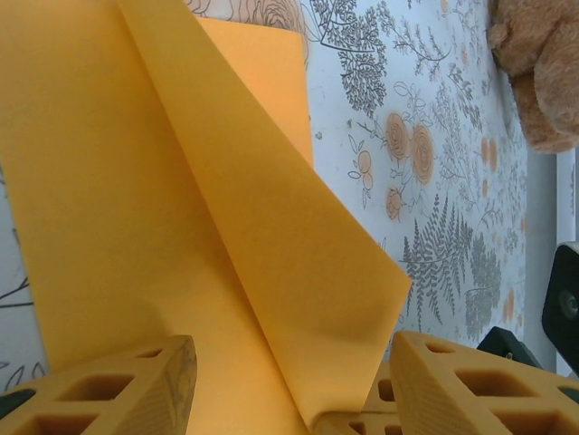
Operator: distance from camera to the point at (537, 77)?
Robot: Depth: 35.9 centimeters.
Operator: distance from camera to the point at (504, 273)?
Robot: Depth: 44.6 centimeters.
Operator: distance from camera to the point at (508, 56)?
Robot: Depth: 37.7 centimeters.
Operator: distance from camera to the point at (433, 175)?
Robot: Depth: 25.4 centimeters.
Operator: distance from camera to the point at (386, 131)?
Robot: Depth: 19.7 centimeters.
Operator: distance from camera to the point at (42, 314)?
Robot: Depth: 7.5 centimeters.
